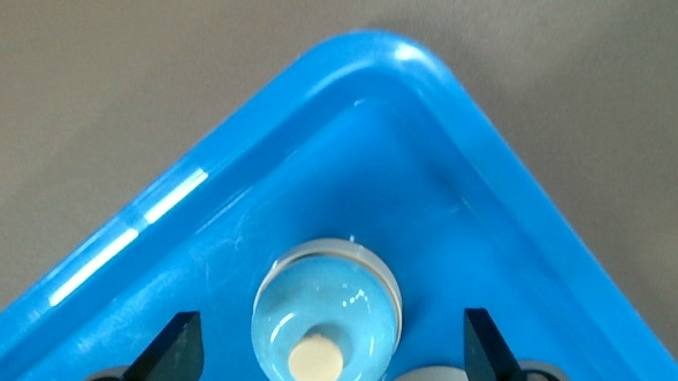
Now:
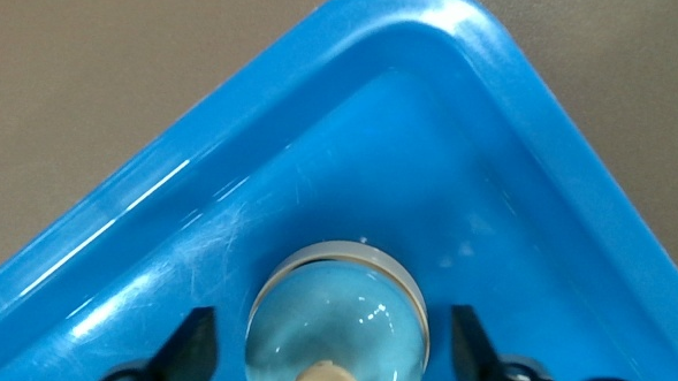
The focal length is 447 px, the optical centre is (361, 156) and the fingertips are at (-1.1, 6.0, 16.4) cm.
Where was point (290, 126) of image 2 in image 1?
[283, 147]
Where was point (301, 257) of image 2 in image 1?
[296, 252]
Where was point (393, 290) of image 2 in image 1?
[370, 279]
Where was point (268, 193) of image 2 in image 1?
[267, 202]
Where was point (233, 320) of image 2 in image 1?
[239, 306]
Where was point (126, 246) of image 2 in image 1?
[151, 249]
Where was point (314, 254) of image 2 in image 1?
[307, 250]
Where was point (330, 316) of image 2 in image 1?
[319, 300]
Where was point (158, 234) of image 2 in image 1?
[178, 238]
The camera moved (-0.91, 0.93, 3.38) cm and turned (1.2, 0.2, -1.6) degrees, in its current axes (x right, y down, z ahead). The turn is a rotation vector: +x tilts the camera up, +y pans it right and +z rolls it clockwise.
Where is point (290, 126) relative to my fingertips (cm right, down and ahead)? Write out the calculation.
Same point in image 1: (283, 147)
Lens distortion: small
With the camera's turn undone = (283, 147) rotated by (-1.2, -0.2, 1.6) degrees = (282, 154)
Parallax in y = 154 - 126 = 28 px
Pixels from centre = 154 - 156 = -2 px
Depth = (focal length × move down - pixels from centre × move ahead) / parallax = (447 × 0.93 - (-2) × 3.38) / 28 = (415.71 - (-6.76)) / 28 = 422.47 / 28 = 15.1 cm
Right of the camera = (x - centre x) × depth / focal length = (290 - 361) × 15.1 / 447 = -2.4 cm
Down from the camera = (y - centre y) × depth / focal length = (126 - 156) × 15.1 / 447 = -1.0 cm
From the fingertips = (right, down, depth) - fingertips = (-2.4, -1.0, 15.1) - (-1.1, 6.0, 16.4) = (-1.3, -7.0, -1.3) cm
Between the fingers? no
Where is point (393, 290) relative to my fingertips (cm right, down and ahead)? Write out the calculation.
Same point in image 1: (370, 279)
Lens distortion: small
With the camera's turn undone = (370, 279) rotated by (-1.2, -0.2, 1.6) degrees = (365, 289)
Parallax in x = 365 - 393 = -28 px
Pixels from centre = 365 - 361 = 4 px
Depth = (focal length × move right - pixels from centre × move ahead) / parallax = (447 × (-0.91) - 4 × 3.38) / (-28) = (-406.77 - 13.52) / (-28) = -420.29 / (-28) = 15.0 cm
Right of the camera = (x - centre x) × depth / focal length = (393 - 361) × 15.0 / 447 = 1.1 cm
Down from the camera = (y - centre y) × depth / focal length = (290 - 156) × 15.0 / 447 = 4.5 cm
From the fingertips = (right, down, depth) - fingertips = (1.1, 4.5, 15.0) - (-1.1, 6.0, 16.4) = (2.2, -1.5, -1.4) cm
Between the fingers? maybe
